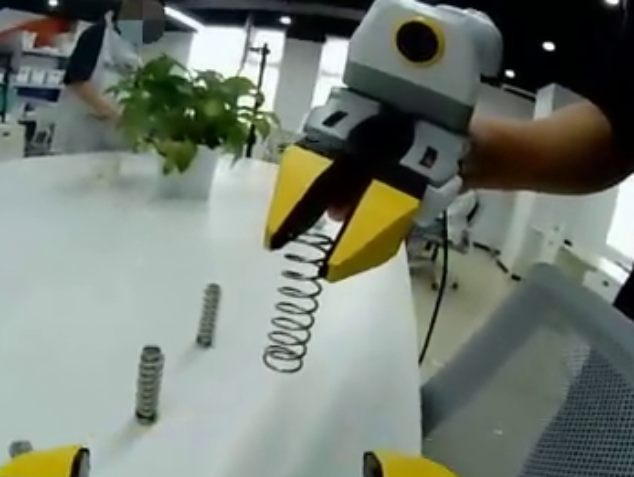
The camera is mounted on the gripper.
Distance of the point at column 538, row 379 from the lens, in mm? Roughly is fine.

Approx. 262 millimetres

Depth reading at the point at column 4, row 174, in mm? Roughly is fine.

Approx. 756 millimetres

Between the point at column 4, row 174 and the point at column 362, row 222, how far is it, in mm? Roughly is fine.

Approx. 1037 millimetres

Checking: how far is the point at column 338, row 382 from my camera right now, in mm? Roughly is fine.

Approx. 319 millimetres

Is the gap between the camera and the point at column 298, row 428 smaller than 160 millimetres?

No

